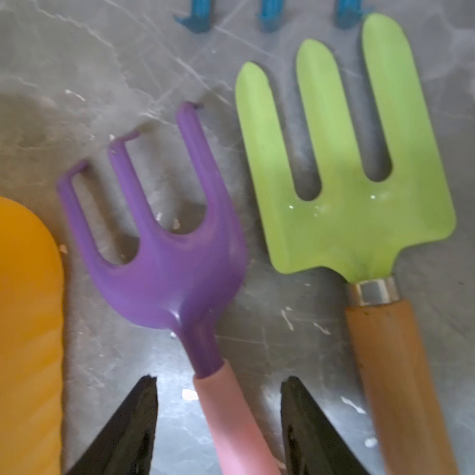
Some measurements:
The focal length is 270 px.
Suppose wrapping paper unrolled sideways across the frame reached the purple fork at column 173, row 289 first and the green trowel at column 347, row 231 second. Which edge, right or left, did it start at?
left
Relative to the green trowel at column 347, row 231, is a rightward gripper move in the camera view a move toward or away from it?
toward
